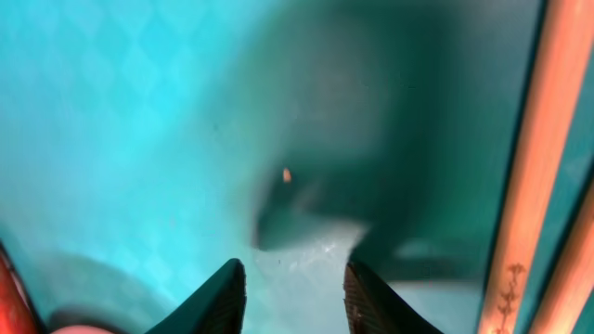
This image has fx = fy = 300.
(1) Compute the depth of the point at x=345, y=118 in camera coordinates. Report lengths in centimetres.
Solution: About 7.9 cm.
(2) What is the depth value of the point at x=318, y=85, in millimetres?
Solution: About 78 mm.
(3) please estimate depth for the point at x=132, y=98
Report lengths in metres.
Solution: About 0.098 m.
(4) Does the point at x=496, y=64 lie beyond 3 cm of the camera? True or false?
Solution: True.
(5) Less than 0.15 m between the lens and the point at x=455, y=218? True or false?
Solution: True.
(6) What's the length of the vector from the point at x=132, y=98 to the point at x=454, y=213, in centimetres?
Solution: About 10.4 cm.
